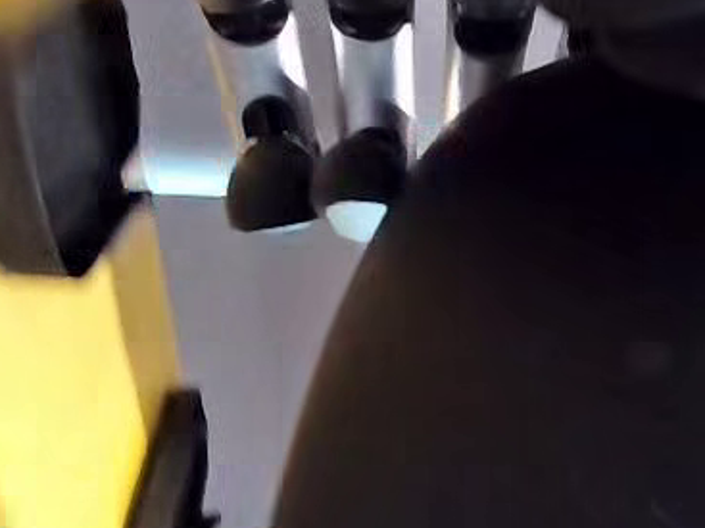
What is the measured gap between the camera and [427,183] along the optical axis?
8.0 cm

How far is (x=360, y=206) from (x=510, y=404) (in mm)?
67

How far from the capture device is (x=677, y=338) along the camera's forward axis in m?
0.056

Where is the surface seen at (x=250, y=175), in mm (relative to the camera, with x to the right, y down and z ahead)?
(-20, -18, 130)

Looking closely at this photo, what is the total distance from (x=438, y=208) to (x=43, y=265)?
0.619ft

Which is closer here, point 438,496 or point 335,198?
point 438,496

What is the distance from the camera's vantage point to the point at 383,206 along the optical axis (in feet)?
0.395

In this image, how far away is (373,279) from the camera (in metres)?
0.078

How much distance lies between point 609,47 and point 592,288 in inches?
0.93

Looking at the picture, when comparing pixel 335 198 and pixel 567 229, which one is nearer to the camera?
pixel 567 229

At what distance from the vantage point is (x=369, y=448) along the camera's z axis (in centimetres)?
6.5

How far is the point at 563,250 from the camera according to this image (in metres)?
0.064

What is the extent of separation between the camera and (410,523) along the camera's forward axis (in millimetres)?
59

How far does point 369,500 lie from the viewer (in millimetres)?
62

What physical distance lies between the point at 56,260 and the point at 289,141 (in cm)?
12.9

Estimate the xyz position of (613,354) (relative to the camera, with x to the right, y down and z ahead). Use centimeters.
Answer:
(2.6, 0.9, 5.8)

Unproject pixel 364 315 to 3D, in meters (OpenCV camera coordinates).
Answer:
(0.001, 0.007, 0.075)

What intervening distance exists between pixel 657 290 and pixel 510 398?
0.061 ft

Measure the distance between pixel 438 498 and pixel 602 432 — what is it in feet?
0.059

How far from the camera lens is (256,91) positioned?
128 millimetres
